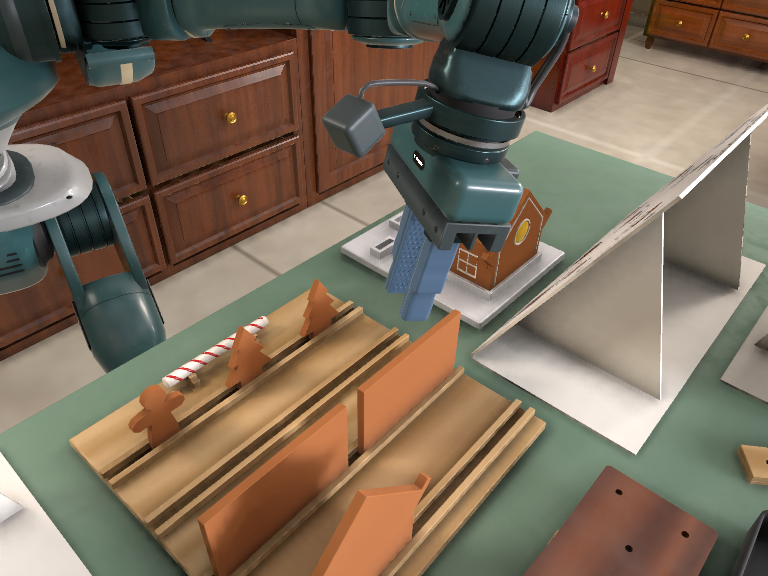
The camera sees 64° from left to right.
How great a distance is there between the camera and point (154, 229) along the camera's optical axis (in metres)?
1.821

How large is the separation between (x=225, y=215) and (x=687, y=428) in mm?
1661

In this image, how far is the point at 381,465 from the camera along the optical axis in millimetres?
557

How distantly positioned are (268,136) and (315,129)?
214 millimetres

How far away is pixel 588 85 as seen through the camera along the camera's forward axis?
3247mm

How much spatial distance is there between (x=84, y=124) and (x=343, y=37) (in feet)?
2.989

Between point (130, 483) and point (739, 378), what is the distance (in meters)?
0.623

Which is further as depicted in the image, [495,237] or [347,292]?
[347,292]

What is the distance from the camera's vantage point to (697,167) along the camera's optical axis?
61.8 cm

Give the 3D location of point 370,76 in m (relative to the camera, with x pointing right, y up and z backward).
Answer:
(-0.049, 0.772, -2.237)

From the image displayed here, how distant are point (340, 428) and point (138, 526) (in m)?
0.191

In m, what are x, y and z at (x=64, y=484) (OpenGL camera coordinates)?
(-0.285, -0.175, -0.546)

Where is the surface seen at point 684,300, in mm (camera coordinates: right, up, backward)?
(376, -16, -766)

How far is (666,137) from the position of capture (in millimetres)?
2890

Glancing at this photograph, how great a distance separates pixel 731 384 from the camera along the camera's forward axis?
0.655m

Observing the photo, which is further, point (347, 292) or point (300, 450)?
point (347, 292)

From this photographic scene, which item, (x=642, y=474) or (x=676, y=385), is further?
(x=676, y=385)

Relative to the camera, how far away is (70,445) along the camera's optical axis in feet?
1.901

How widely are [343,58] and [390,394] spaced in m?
1.786

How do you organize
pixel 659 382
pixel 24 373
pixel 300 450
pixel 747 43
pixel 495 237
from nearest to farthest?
pixel 495 237 → pixel 300 450 → pixel 659 382 → pixel 24 373 → pixel 747 43

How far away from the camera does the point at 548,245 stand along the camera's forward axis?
83.7cm

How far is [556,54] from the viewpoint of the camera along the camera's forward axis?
37.4cm

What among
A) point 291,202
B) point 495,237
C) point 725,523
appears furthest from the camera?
point 291,202
